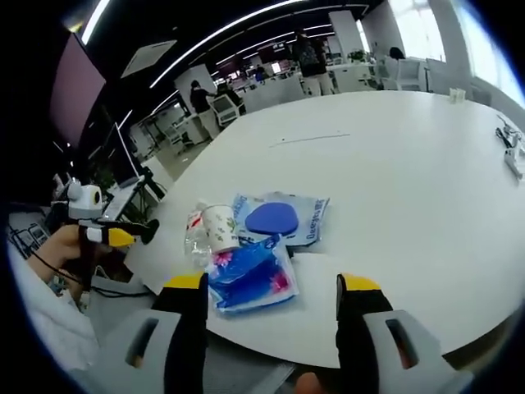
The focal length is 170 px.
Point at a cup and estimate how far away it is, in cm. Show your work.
Position in the image: (219, 223)
Opposite edges: (215, 205), (226, 251)
Size in the image = sqrt((226 - 215)^2 + (251 - 205)^2) = 47 px
Actual size: about 8.4 cm
Depth = focal length * actual size / size in the image = 170 * 8.4 / 47 = 30.4 cm
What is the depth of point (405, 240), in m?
0.209
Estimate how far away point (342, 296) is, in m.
0.076
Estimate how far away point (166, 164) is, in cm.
381.0
